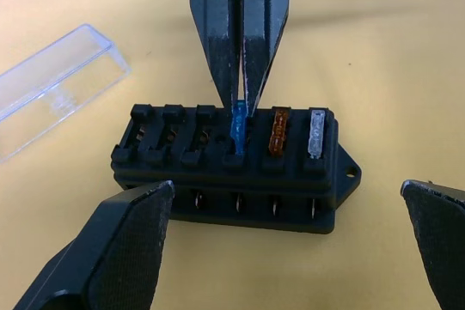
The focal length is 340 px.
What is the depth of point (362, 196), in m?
0.14
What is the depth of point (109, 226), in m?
0.07
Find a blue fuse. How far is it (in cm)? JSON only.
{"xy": [239, 109], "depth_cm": 12.7}
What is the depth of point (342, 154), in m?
0.15
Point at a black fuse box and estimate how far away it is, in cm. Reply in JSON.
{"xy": [294, 191], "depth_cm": 12.2}
